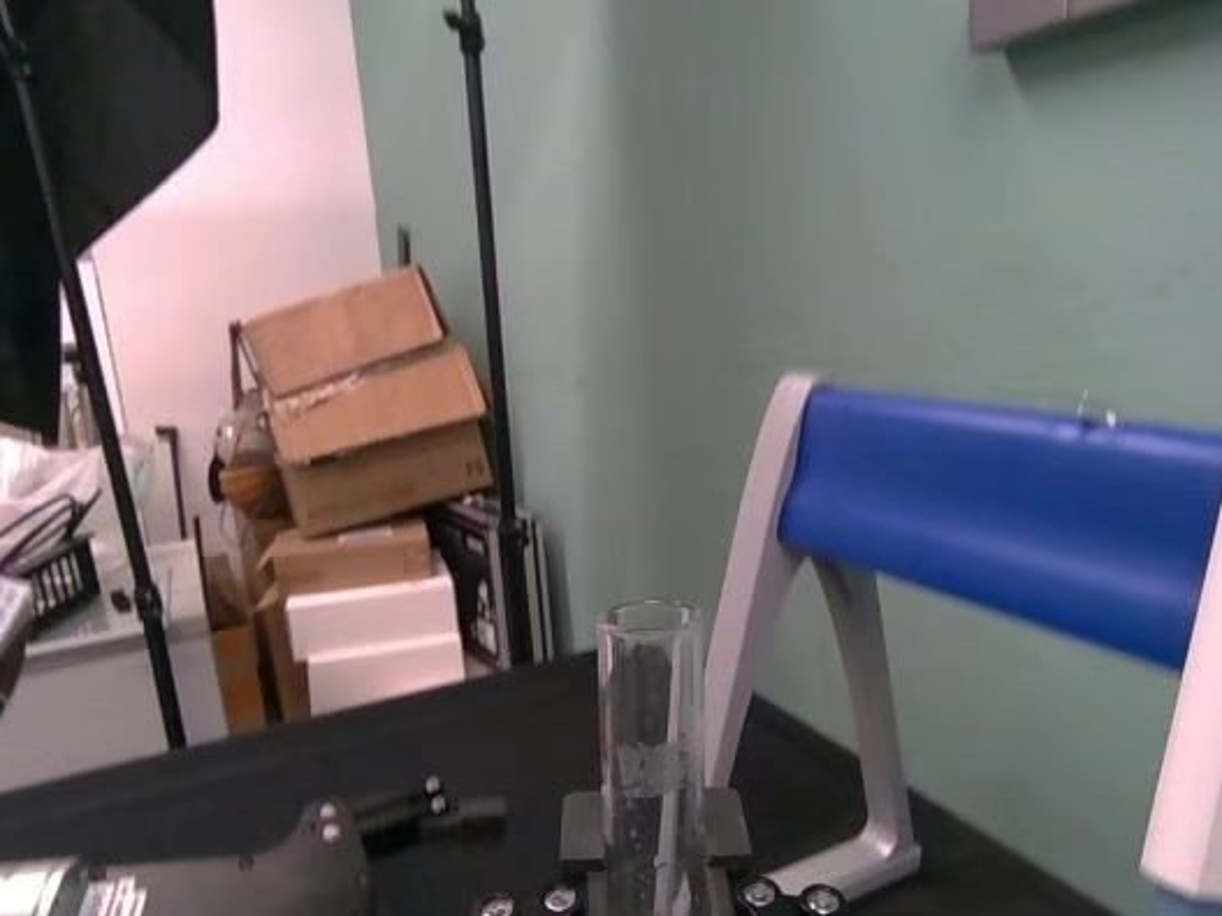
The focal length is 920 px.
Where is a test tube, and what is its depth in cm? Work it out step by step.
Location: (648, 638)
Edges: (603, 803), (700, 801)
Apparent span = sqrt((700 - 603)^2 + (803 - 801)^2) = 97 px
Physical span ≈ 1.6 cm
Depth = focal length * physical span / apparent span = 920 * 1.6 / 97 = 15.2 cm
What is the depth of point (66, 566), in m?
1.168
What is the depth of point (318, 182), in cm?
250.8
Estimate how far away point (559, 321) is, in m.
1.581
